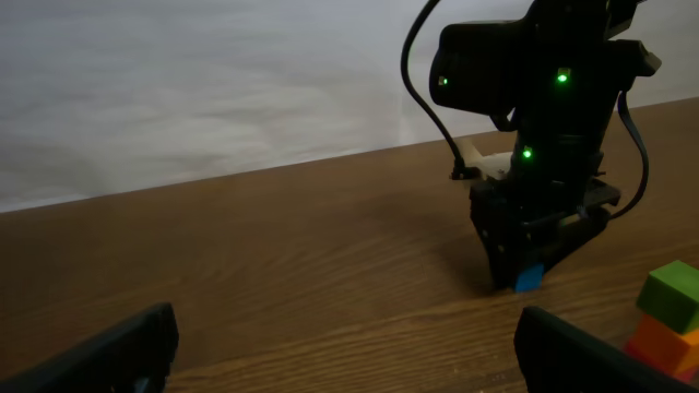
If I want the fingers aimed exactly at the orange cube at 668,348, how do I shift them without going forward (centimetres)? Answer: right 20.3 cm and down 11.2 cm
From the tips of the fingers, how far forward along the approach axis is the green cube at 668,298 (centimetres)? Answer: ~10.6 cm
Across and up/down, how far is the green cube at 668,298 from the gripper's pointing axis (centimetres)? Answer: right 19.3 cm and down 7.6 cm
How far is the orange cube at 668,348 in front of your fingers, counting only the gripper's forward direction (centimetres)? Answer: ~10.0 cm
